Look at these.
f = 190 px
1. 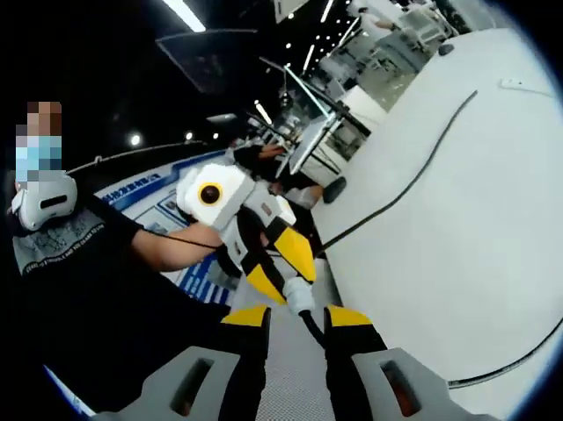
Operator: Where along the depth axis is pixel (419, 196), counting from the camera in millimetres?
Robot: 260
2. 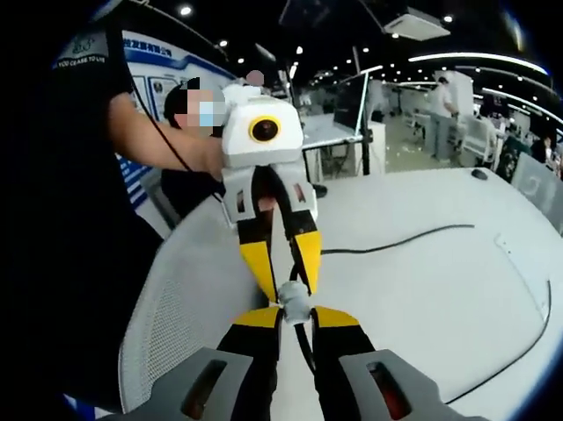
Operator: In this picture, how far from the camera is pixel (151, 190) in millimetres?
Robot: 672
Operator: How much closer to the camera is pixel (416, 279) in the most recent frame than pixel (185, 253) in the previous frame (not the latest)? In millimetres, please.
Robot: 73
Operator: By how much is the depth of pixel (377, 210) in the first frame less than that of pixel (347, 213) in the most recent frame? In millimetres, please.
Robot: 119
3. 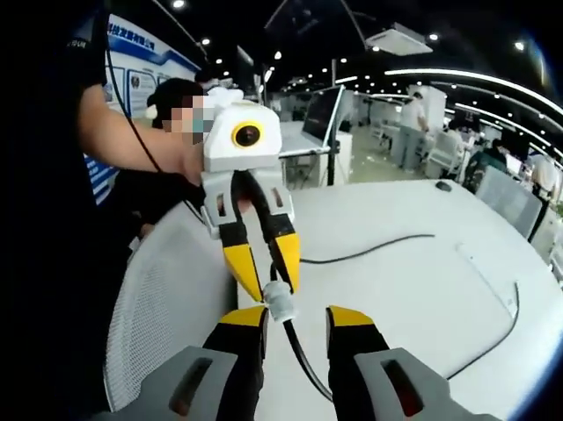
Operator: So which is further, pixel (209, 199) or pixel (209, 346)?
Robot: pixel (209, 199)
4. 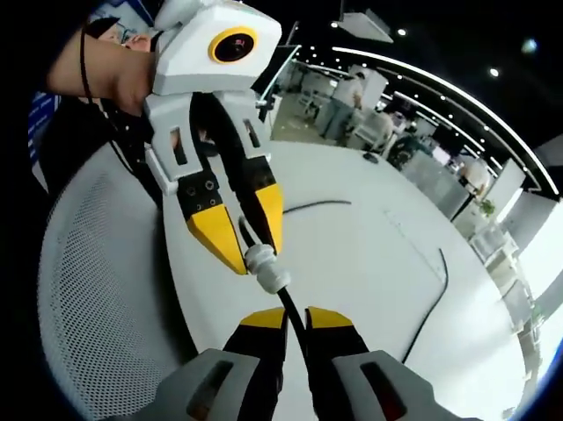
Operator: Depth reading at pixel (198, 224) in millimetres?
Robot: 96
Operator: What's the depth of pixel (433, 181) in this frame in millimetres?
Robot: 855
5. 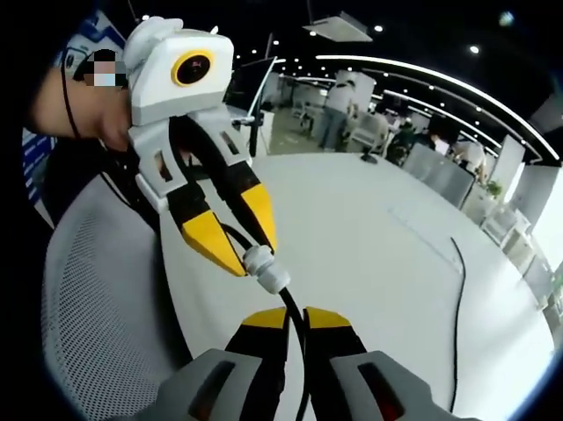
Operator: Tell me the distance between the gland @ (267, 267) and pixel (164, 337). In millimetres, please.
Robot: 208
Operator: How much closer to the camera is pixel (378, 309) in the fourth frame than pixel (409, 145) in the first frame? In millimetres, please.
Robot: 69
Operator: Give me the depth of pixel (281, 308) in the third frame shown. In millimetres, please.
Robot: 115
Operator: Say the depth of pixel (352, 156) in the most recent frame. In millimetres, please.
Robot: 912
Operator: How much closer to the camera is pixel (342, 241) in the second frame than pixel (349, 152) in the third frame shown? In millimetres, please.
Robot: 1559
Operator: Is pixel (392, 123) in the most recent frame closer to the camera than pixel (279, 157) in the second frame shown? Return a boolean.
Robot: false
